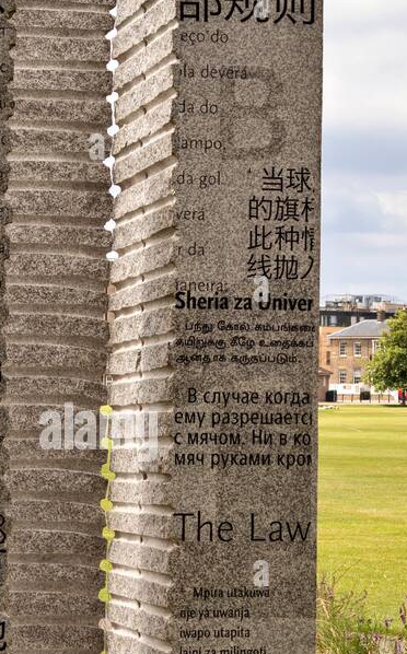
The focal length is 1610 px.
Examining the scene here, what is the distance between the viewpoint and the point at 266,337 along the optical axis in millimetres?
6222

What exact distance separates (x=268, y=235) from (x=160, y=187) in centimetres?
46

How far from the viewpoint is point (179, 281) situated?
615cm

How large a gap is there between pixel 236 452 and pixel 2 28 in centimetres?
181

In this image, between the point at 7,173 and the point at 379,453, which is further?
the point at 379,453

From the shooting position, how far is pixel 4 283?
235 inches

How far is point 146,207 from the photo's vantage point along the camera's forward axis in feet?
21.3

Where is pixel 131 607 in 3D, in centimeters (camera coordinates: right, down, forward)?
(-29, 115, 657)

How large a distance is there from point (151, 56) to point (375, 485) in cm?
3191

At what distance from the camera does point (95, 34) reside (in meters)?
7.01

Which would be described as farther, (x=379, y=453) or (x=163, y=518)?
(x=379, y=453)

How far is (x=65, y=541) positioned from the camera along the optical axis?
6849 millimetres

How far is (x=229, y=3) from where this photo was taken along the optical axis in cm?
628

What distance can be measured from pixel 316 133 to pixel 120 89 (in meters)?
1.00

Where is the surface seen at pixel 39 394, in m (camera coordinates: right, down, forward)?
(-0.70, 0.28, 6.85)

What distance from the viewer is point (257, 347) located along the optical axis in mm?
6212

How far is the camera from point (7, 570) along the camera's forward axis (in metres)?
6.01

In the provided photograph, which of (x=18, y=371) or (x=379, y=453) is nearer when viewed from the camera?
(x=18, y=371)

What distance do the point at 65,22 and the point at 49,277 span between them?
1.08 metres

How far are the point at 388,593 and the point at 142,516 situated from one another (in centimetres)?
1207

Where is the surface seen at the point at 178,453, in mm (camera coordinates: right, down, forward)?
(-92, 478, 6110)
